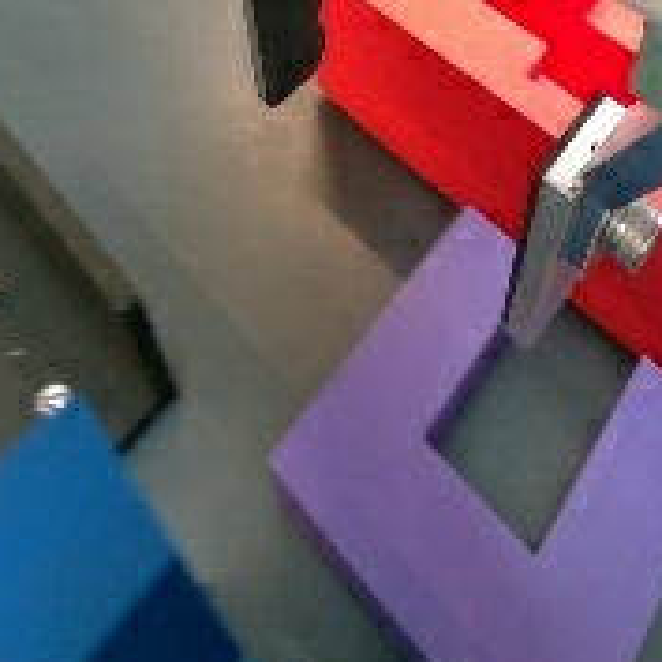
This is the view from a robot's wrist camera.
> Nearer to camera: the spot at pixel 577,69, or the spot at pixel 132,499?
It's the spot at pixel 132,499.
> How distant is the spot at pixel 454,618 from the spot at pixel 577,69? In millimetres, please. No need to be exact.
That's roughly 181 mm.
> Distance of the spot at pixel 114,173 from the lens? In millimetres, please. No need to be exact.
Estimated at 258 mm.
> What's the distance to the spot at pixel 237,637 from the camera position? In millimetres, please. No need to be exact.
Roughly 181 mm.
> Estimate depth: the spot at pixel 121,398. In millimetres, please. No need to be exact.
208 mm, roughly.
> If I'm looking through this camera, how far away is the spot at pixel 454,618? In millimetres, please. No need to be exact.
Estimated at 152 mm.
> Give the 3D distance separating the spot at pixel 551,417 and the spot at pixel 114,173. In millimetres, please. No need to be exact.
Looks like 196 mm.
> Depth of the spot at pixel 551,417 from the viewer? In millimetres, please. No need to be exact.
About 205 mm from the camera.
